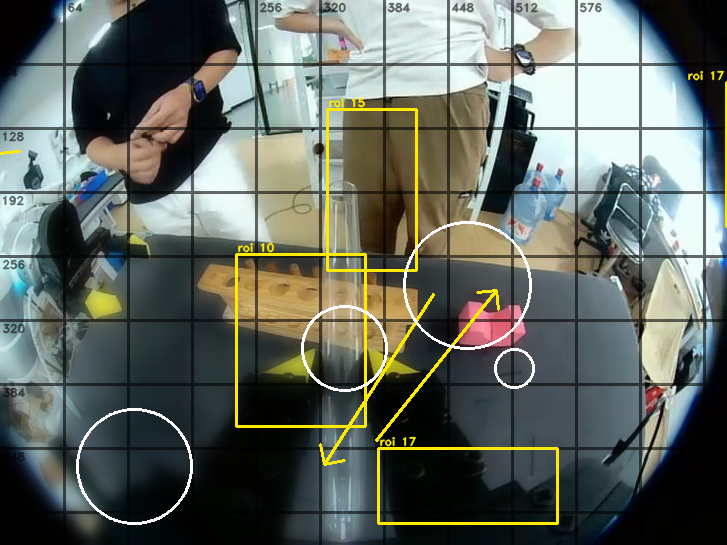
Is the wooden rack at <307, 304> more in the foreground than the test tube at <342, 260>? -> No
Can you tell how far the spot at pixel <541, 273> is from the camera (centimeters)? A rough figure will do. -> The estimated depth of the spot at pixel <541, 273> from the camera is 33cm.
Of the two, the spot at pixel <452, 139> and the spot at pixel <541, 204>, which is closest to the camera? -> Checking the spot at pixel <452, 139> against the spot at pixel <541, 204>, the one with less depth is the spot at pixel <452, 139>.
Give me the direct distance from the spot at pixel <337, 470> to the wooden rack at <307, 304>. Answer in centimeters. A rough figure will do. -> Straight-line distance, the spot at pixel <337, 470> to the wooden rack at <307, 304>: 15cm.
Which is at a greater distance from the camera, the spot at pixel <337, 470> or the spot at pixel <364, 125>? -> Of the spot at pixel <337, 470> and the spot at pixel <364, 125>, the camera is farther from the spot at pixel <364, 125>.
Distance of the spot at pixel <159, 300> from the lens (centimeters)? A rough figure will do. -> In camera coordinates, the spot at pixel <159, 300> has a depth of 32cm.
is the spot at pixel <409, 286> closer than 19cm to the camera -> No
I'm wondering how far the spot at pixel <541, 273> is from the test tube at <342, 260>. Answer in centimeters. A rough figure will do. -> The straight-line distance between the test tube at <342, 260> and the spot at pixel <541, 273> is 40cm.
